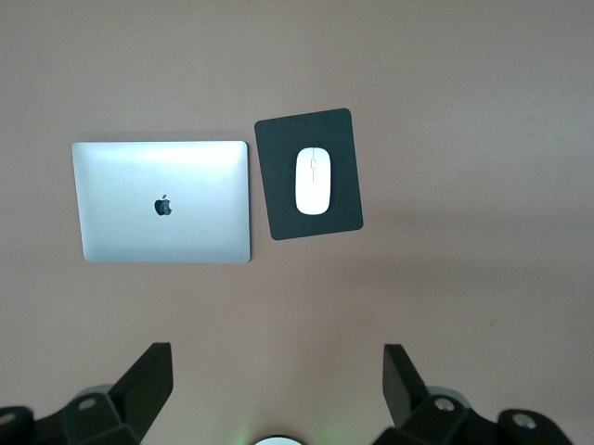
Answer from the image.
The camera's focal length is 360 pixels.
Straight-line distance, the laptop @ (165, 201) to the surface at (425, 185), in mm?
452 mm.
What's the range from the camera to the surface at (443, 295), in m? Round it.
0.65 m.
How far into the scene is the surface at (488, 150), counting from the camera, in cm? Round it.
61 cm.
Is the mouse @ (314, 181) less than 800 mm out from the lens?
Yes.
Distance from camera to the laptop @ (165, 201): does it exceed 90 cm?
No.
